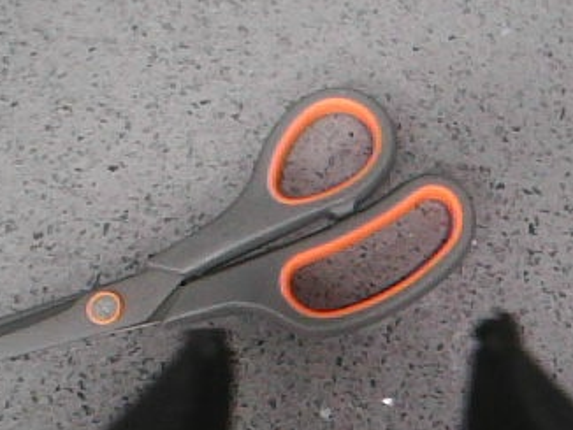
Would moving the gripper 7 centimeters in its pointing direction leave it still before the scissors? True or false?
True.

How far is the scissors displaced sideways from the gripper fingers (centimetres)?
3.6 centimeters left.

